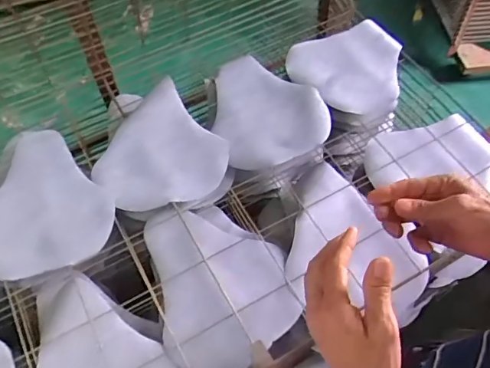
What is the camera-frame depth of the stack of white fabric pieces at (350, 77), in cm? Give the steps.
Opposite edges: (286, 69), (397, 69)
Physical span across the view ~ 23.9 cm
Span in pixels = 397 - 286 = 111 px
Focal length ~ 450 px
Depth = focal length * physical span / span in pixels = 450 * 23.9 / 111 = 96.9 cm
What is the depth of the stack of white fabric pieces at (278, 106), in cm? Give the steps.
Opposite edges: (211, 128), (331, 127)
Physical span across the view ~ 24.1 cm
Span in pixels = sqrt((331 - 211)**2 + (128 - 127)**2) = 120 px
Depth = focal length * physical span / span in pixels = 450 * 24.1 / 120 = 90.4 cm
